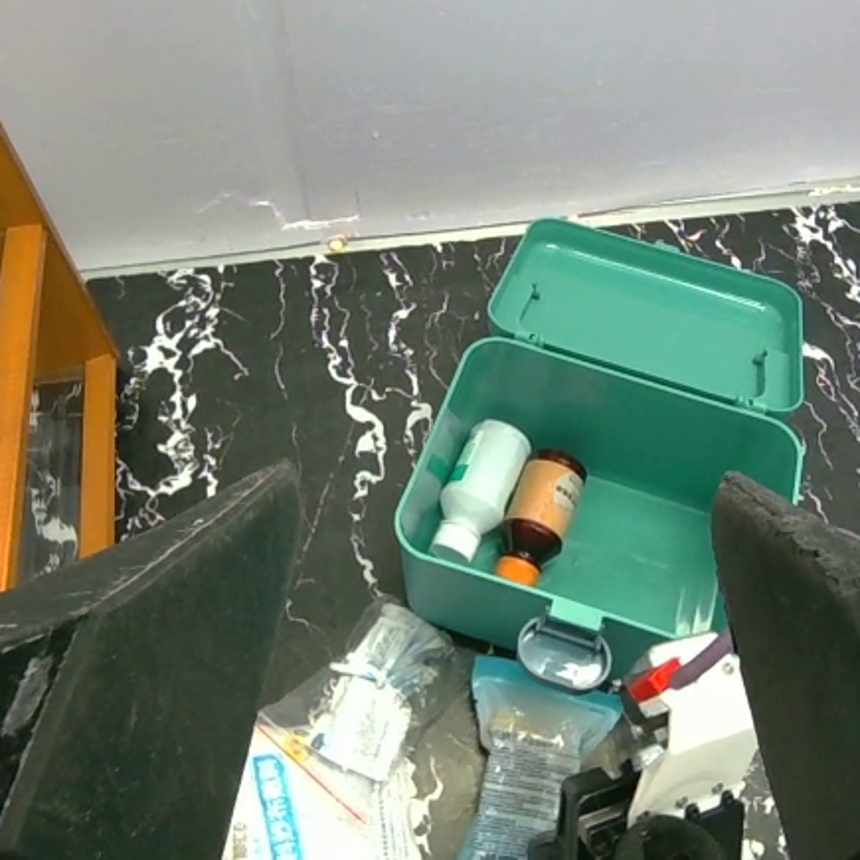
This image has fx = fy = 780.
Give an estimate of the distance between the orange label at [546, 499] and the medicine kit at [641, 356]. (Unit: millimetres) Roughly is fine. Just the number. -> 121
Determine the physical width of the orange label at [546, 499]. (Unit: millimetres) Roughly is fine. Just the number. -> 40
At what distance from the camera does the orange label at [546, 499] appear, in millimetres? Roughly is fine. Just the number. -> 520
